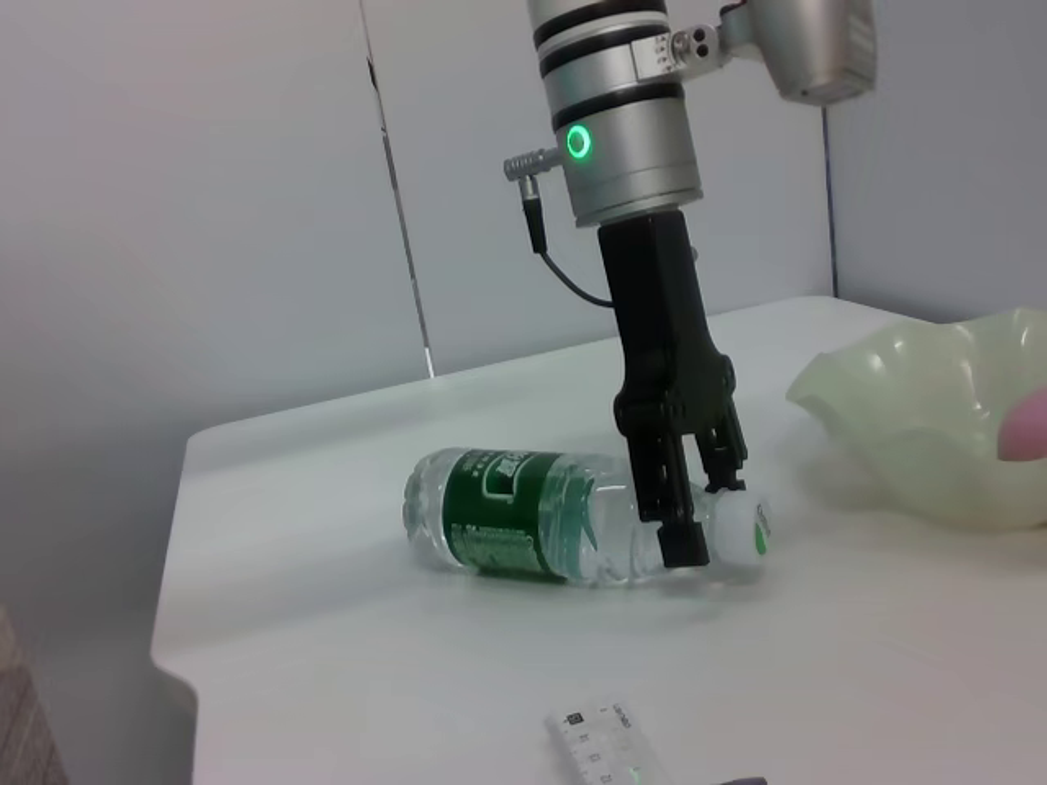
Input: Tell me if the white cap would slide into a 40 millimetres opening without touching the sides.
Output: Yes
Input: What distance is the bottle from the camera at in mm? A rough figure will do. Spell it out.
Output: Four hundred sixty-five millimetres
